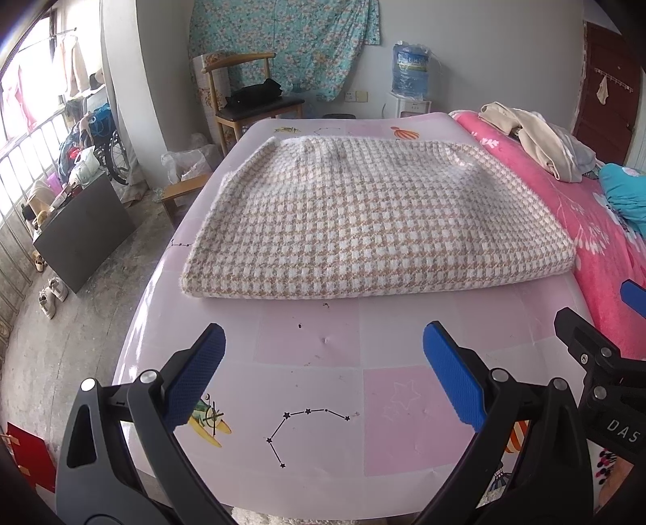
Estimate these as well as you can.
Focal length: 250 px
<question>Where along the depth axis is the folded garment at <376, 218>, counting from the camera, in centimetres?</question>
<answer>Estimated at 24.1 centimetres.</answer>
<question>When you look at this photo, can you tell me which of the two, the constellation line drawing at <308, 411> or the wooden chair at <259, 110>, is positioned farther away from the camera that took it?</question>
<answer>The wooden chair, I'd say.</answer>
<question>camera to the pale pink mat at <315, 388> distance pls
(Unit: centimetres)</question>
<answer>18.6 centimetres or so.</answer>
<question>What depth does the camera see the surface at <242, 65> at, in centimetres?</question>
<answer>That's 128.2 centimetres.</answer>
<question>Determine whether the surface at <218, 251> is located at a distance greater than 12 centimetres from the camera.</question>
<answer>yes</answer>
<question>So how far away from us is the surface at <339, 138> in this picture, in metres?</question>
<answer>It's about 0.361 metres away.</answer>
